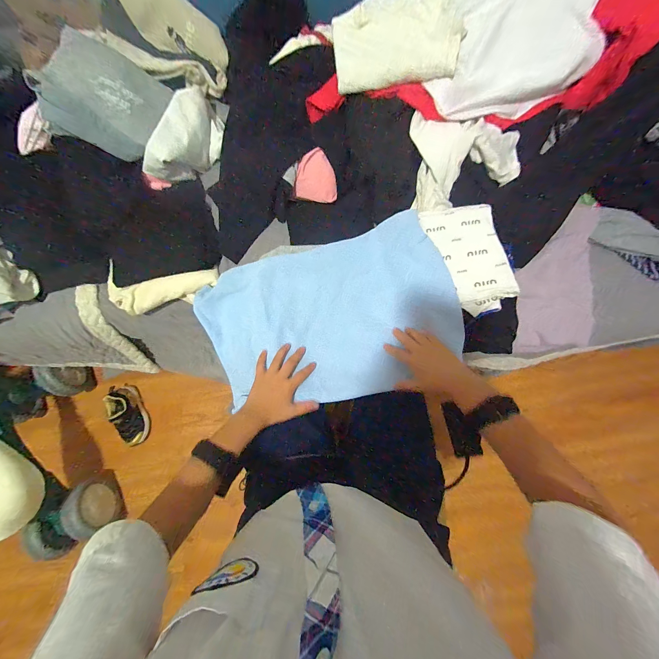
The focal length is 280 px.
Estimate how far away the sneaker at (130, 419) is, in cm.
88.0
